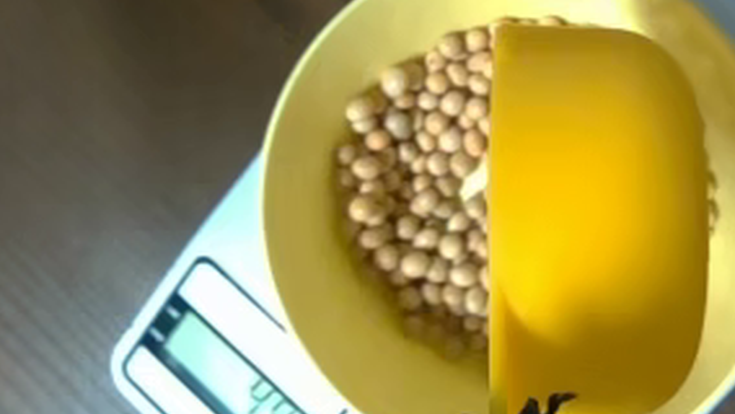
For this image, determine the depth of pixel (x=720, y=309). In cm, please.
18.9
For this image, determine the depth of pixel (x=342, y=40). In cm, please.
19.7
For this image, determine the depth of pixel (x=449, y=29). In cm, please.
21.3
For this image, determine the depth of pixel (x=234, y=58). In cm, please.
29.2
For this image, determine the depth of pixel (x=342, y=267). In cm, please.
21.8
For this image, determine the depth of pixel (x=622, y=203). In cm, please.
10.9
